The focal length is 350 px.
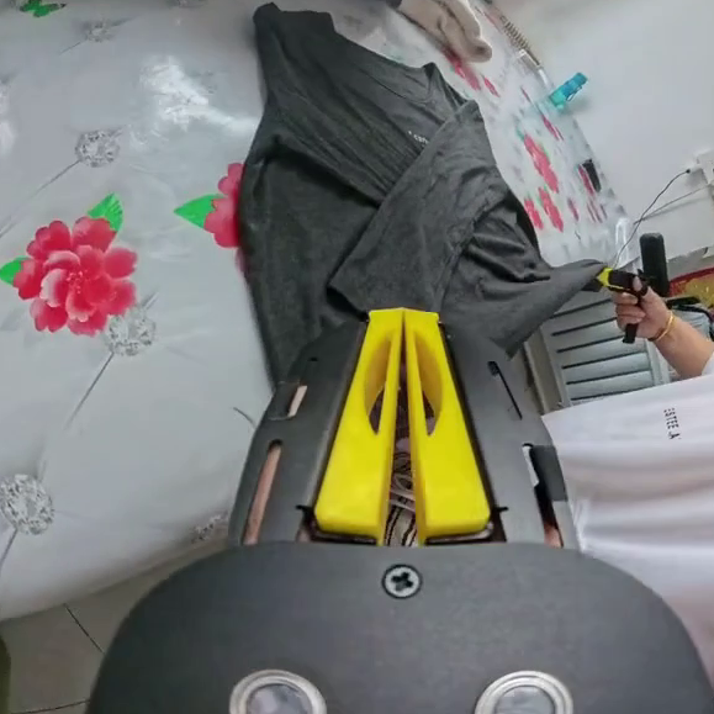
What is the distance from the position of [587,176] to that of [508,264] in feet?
4.999

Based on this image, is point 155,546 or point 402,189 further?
point 402,189

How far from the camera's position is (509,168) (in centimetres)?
65.6

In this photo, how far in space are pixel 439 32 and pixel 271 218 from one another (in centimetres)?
78.7

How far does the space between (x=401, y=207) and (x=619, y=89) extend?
1994 mm

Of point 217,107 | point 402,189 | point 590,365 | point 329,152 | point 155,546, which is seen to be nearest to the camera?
point 155,546

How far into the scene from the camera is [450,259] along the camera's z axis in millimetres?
397

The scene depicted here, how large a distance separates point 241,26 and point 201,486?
1.562 ft

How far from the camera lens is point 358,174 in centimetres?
34.1

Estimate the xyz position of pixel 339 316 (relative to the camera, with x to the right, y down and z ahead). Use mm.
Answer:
(-15, -34, 294)

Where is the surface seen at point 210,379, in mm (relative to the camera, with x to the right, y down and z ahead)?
(-100, 17, 229)

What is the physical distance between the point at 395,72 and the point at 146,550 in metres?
0.671

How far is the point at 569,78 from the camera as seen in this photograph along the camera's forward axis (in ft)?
4.303

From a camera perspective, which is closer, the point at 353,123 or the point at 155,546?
the point at 155,546

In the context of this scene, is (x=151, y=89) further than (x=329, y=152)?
No

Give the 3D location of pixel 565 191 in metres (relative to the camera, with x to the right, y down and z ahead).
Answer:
(0.707, -0.559, 0.954)

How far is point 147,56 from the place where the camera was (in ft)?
0.714

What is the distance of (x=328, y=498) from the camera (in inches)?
2.75

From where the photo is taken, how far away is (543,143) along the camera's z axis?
94.2 cm

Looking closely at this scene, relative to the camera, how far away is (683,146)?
1.025 meters

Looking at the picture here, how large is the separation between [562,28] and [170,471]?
99.12 inches

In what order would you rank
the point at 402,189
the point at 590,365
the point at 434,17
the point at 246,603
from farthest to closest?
the point at 590,365 > the point at 434,17 > the point at 402,189 > the point at 246,603

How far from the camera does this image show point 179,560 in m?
0.207
